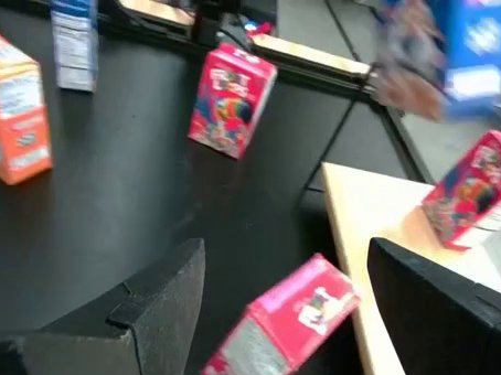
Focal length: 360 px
1. To aim the TCP right at the blue box at x=446, y=39, is that up or down in the image?
A. up
B. down
A
2. From the tips of the fingers, how far is it to the pink box at x=294, y=315?
A. 23 mm
B. 38 mm
C. 109 mm
D. 64 mm
C
3. Advance the TCP 80 mm along its approach direction: would it remain short of the blue box at x=446, y=39?
A. No
B. Yes
B
4. How much lateral travel brings the tool tip in line with the blue box at x=446, y=39?
A. 97 mm to the left
B. 97 mm to the right
B
